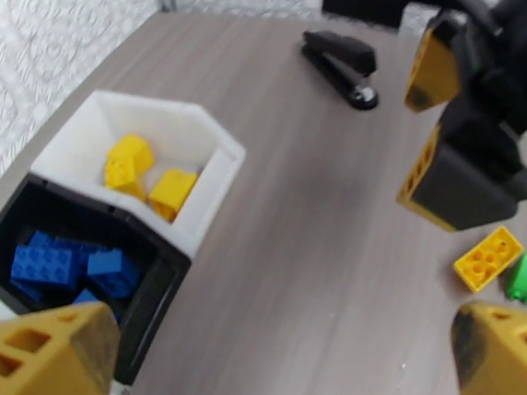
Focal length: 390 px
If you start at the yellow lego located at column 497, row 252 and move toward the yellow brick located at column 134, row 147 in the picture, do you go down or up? up
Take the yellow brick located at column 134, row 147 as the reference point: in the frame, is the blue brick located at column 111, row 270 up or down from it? down
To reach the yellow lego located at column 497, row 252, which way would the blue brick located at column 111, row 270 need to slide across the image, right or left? right
